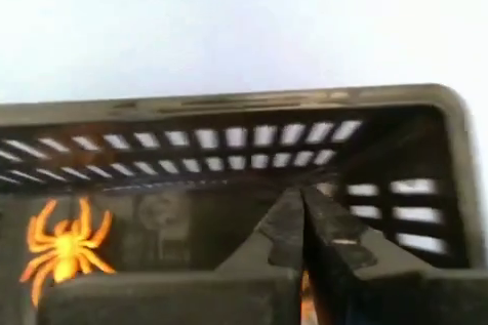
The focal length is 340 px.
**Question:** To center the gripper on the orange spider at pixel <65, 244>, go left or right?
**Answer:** left

